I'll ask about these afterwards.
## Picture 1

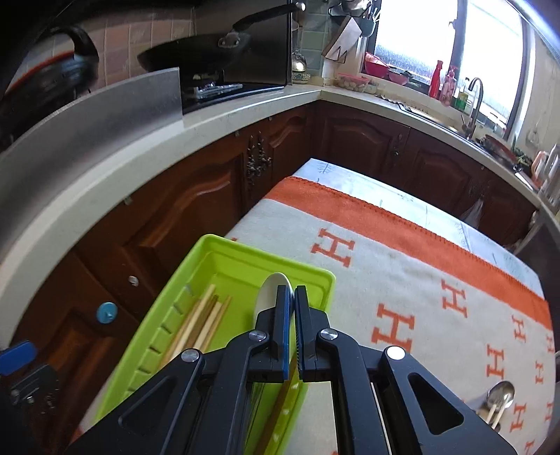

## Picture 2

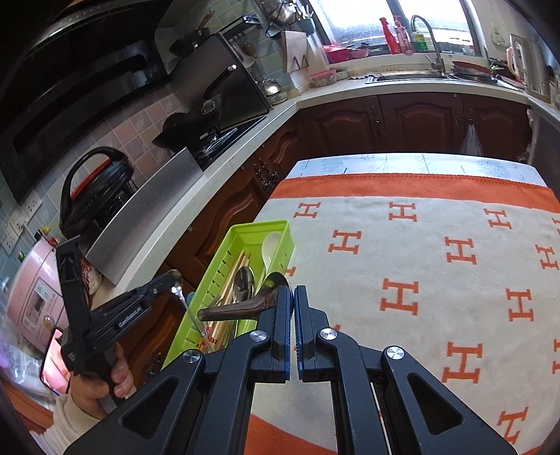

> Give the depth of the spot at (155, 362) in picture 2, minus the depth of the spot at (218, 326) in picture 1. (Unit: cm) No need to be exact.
18 centimeters
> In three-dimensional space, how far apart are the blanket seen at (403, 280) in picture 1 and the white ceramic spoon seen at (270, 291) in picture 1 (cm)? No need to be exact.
16 centimeters
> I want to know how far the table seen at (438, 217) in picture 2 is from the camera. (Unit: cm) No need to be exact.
27 centimeters
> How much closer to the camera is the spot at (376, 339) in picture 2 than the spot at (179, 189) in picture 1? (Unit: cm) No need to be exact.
9 centimeters
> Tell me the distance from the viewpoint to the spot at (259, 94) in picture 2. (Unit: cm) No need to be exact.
73 centimeters
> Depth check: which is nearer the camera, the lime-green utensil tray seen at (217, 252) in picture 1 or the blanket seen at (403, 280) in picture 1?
the lime-green utensil tray
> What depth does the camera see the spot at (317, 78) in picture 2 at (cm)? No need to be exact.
92 centimeters
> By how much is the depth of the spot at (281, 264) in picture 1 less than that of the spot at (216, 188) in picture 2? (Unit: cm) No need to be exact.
31 centimeters
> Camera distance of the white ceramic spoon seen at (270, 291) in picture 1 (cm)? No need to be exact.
14 centimeters
